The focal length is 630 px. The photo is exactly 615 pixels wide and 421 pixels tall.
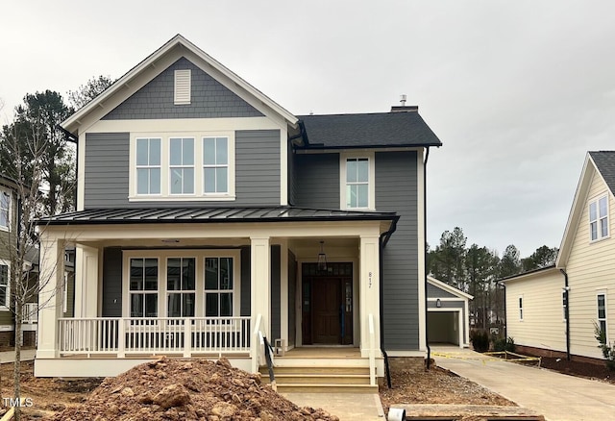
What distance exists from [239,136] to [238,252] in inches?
111

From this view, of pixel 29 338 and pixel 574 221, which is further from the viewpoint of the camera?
pixel 29 338

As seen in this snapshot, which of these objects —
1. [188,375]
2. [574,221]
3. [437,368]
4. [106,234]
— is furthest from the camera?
[574,221]

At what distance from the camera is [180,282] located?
15250 millimetres

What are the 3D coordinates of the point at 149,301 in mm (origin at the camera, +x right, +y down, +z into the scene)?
(-3842, 2207, 15211)

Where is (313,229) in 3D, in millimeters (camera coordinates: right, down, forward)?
(131, 393, 13125)

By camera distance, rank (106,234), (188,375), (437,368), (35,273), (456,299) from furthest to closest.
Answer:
(456,299) > (35,273) > (437,368) > (106,234) > (188,375)

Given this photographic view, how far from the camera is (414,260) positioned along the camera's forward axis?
1684 cm

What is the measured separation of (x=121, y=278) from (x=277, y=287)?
12.6 ft

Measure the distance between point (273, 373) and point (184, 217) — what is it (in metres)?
3.74

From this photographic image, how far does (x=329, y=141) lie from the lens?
1738cm

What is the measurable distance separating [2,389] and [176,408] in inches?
228

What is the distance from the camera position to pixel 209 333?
1474 centimetres

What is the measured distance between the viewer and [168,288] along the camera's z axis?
1521 centimetres

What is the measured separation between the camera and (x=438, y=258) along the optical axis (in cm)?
5212

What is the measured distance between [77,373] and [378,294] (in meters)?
6.51

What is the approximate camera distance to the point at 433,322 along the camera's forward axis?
37.8 metres

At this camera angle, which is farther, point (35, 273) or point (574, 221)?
point (35, 273)

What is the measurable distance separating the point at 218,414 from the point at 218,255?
8113mm

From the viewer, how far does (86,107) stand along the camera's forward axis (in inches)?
600

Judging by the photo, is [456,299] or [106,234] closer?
[106,234]

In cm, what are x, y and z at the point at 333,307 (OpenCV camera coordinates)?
(73, 266, 1723)

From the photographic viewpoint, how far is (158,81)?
15.6 m
